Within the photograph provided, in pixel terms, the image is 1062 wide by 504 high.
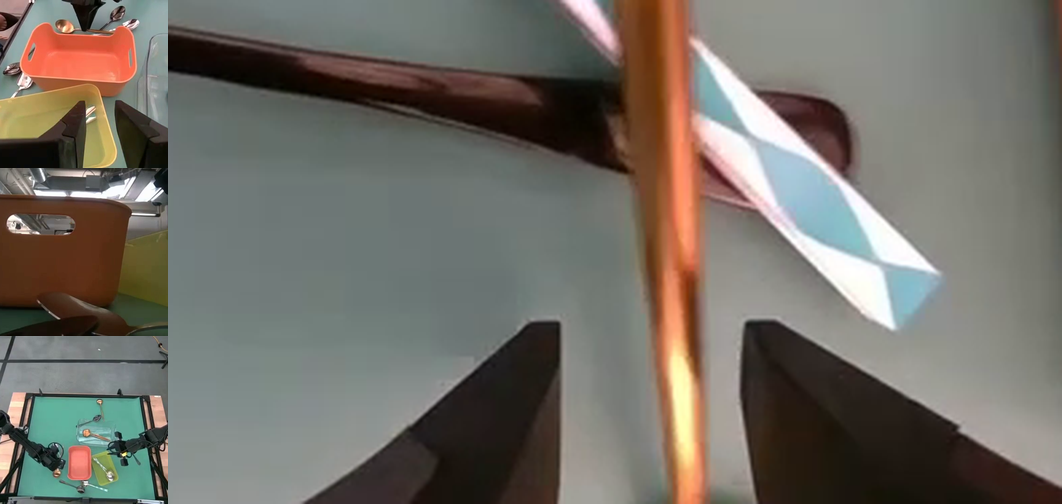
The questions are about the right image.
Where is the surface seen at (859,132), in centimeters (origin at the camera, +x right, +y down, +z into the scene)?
(3.7, -1.9, 13.5)

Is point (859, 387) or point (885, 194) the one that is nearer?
point (859, 387)

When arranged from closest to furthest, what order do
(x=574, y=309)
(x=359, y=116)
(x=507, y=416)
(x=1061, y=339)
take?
(x=507, y=416) < (x=359, y=116) < (x=574, y=309) < (x=1061, y=339)

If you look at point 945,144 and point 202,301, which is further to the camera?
point 945,144

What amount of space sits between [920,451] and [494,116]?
63mm

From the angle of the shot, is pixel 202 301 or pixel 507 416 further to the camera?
pixel 202 301

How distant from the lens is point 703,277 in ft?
0.439

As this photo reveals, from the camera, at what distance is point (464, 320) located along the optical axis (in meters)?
0.121

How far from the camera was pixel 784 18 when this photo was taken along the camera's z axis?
12.3cm

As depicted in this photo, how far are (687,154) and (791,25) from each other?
30 mm

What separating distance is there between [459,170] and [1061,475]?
0.150m

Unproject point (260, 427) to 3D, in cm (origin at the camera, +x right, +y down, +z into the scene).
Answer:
(-4.7, 2.3, 11.4)

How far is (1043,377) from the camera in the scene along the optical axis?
17.6 centimetres

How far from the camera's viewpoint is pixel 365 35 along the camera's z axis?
0.100 metres

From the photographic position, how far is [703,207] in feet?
0.423

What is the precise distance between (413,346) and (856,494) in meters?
0.065

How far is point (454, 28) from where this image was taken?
0.104 meters

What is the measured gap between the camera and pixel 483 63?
0.107 metres

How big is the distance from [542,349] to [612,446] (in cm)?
4.9

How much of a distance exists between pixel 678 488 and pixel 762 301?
33mm

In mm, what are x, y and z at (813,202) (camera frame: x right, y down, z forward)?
(26, -7, 117)

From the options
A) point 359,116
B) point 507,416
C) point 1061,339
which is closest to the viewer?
point 507,416

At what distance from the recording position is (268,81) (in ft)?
0.316
